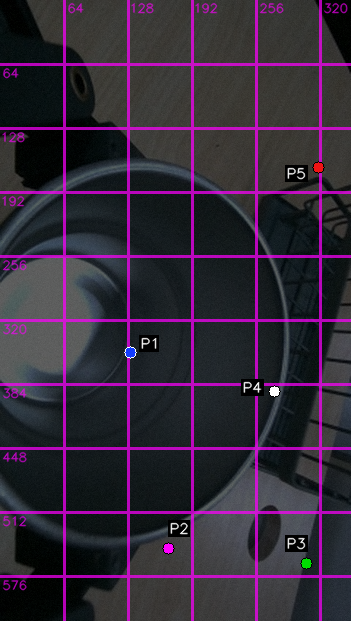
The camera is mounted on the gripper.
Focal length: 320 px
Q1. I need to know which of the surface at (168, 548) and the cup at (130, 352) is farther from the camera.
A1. the surface at (168, 548)

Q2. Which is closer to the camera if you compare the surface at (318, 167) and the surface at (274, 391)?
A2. the surface at (274, 391)

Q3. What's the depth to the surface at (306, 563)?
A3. 58.7 in

